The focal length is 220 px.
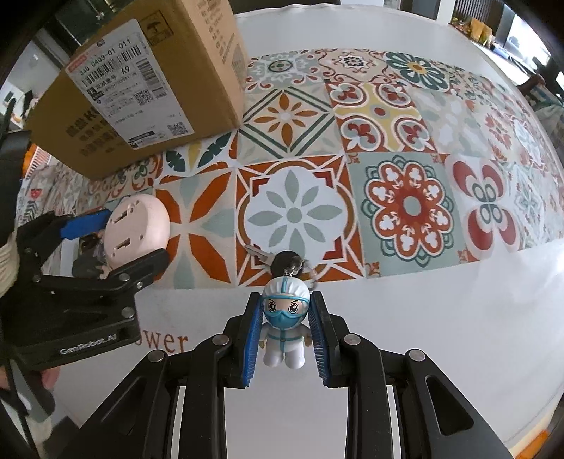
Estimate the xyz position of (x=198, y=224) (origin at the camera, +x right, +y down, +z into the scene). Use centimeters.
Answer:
(-7.1, -1.5, 16.9)

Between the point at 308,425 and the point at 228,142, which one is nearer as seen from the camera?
the point at 308,425

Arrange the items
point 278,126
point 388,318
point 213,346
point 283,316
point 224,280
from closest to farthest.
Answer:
point 213,346
point 283,316
point 388,318
point 224,280
point 278,126

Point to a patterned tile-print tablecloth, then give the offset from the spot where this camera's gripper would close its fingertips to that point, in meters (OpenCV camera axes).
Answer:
[405, 205], offset (0.091, -0.065, 0.017)

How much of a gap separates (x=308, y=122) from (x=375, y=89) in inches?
3.70

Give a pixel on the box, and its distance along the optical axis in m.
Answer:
[158,88], 0.111 m

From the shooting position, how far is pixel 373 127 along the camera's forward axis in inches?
6.46

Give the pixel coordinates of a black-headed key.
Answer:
(285, 261)

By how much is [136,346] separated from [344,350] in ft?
0.639

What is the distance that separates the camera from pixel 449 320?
0.123 metres

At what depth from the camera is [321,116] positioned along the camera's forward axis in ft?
0.573

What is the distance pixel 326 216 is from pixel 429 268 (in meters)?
0.088

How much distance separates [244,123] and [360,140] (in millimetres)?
110

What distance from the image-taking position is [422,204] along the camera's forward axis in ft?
0.473

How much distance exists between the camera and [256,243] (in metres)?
0.157

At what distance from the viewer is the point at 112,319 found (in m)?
0.079

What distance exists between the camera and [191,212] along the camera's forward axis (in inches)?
6.78

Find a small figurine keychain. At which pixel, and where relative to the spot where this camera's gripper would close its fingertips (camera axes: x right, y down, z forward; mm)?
[283,328], offset (-2, 7, -24)

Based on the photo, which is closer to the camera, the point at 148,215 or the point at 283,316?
the point at 283,316

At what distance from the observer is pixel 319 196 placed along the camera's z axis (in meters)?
0.158

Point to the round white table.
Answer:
(440,335)

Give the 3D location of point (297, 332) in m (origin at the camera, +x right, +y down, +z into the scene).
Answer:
(0.006, 0.047, 0.107)
